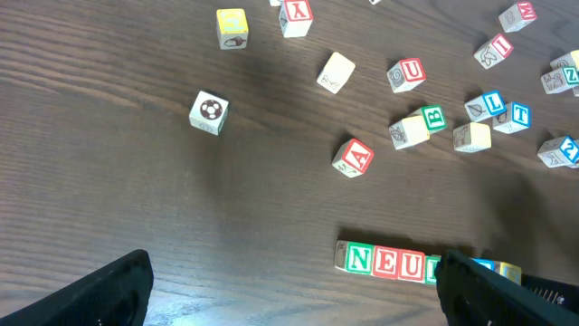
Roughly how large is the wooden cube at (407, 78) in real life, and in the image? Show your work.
True size ≈ 3.7 cm
Endpoints: (399, 61), (412, 88)
Size in the image = √((412 − 399)² + (88 − 61)²) = 30 px
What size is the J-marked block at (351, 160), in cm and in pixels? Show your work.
True size ≈ 3.9 cm
Endpoints: (343, 173), (363, 144)
Size in the image = √((363 − 343)² + (173 − 144)²) = 35 px
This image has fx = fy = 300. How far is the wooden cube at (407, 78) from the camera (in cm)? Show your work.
Depth = focal length × true size ÷ size in the image = 300 × 3.7 ÷ 30 = 37.0 cm
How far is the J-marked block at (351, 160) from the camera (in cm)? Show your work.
Depth = focal length × true size ÷ size in the image = 300 × 3.9 ÷ 35 = 33.4 cm
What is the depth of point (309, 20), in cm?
33.9
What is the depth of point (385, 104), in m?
0.377
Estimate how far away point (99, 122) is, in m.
0.293
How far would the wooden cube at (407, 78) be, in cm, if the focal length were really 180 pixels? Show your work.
Depth = focal length × true size ÷ size in the image = 180 × 3.7 ÷ 30 = 22.2 cm
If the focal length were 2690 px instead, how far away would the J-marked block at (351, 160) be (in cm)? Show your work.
Depth = focal length × true size ÷ size in the image = 2690 × 3.9 ÷ 35 = 299.7 cm
